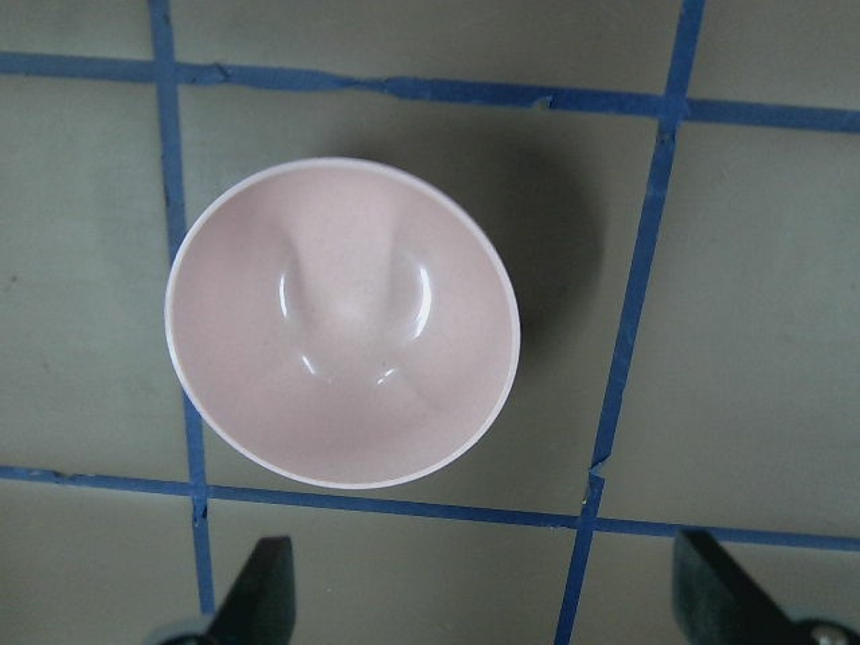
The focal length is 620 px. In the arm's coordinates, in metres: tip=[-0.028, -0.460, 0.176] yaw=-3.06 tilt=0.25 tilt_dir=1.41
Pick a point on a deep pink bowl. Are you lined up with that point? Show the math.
Deep pink bowl: at (341, 323)
Spot straight below the gripper: (476, 351)
Offset right in the picture: about -0.072 m
Offset up in the picture: about -0.001 m
Picture right, in the arm's axes = (cos(yaw), sin(yaw)) = (cos(-3.06), sin(-3.06)) = (-0.997, -0.082)
Picture up, in the arm's axes = (-sin(yaw), cos(yaw)) = (0.082, -0.997)
Move = offset right * picture right + offset up * picture up = -0.072 * (-0.997, -0.082) + (-0.001) * (0.082, -0.997) = (0.072, 0.007) m
New position = tip + move = (-0.028, -0.460) + (0.072, 0.007) = (0.044, -0.453) m
Length of the move = sqrt(0.072^2 + 0.007^2) = 0.072 m
Lined up (within 0.02 m)? 0.072 >= 0.02, so no
